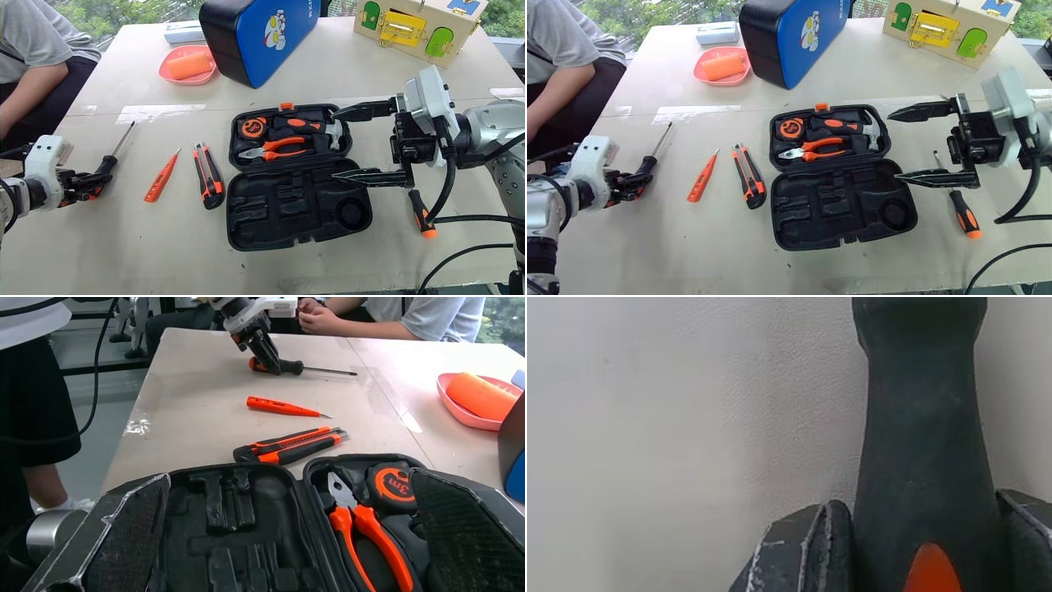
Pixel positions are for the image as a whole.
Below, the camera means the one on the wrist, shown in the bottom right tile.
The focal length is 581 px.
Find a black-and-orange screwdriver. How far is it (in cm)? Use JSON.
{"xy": [927, 578], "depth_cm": 7.7}
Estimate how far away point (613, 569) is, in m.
0.098
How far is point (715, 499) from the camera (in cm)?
9.9
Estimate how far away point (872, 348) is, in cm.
8.7
